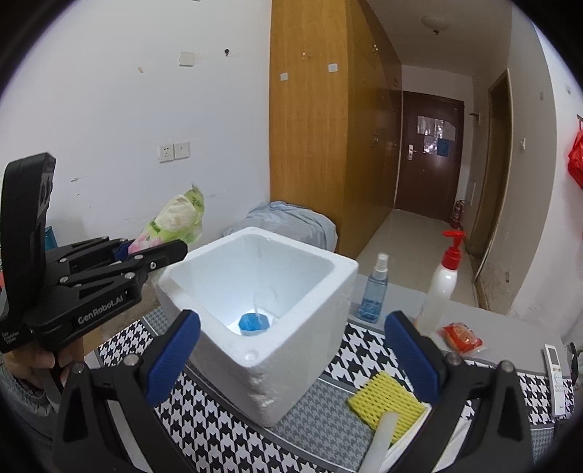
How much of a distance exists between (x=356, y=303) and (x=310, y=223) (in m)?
0.99

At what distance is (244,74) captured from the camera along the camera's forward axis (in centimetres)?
107.8

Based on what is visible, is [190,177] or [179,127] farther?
[190,177]

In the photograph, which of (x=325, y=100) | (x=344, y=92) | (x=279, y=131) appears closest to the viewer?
(x=344, y=92)

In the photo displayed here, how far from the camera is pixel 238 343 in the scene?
146 millimetres

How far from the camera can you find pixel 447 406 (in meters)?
0.04

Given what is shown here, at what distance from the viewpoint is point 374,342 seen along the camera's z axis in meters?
0.33

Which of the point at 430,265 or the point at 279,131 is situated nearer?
the point at 279,131

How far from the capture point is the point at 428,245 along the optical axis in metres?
2.29

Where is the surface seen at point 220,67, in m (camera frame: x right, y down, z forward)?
(-0.411, -1.043, 0.927)

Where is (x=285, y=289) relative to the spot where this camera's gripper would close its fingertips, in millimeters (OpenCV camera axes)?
(-11, 24, 188)

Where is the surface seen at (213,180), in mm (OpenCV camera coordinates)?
(-454, -393, 1204)

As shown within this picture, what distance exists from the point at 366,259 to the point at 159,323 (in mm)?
1938

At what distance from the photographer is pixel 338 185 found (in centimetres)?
134.3

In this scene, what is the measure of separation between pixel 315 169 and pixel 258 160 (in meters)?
0.40

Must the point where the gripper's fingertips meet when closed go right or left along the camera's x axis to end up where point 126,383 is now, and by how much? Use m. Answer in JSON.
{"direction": "left", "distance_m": 0.056}

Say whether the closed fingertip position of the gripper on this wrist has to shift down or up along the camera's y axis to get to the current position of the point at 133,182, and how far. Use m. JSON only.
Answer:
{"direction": "up", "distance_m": 0.337}

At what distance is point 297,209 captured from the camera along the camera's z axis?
152.0cm

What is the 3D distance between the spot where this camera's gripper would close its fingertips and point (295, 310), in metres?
0.05

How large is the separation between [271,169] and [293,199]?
28.7cm

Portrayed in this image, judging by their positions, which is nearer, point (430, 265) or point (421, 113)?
point (430, 265)

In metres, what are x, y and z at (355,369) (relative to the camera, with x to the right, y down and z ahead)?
(0.094, 0.179, 0.283)

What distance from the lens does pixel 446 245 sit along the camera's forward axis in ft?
7.48

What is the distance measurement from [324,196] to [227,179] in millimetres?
632

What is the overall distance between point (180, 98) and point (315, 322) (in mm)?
1196

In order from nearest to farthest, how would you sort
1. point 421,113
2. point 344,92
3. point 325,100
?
point 344,92 < point 325,100 < point 421,113

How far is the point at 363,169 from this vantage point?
1576 mm
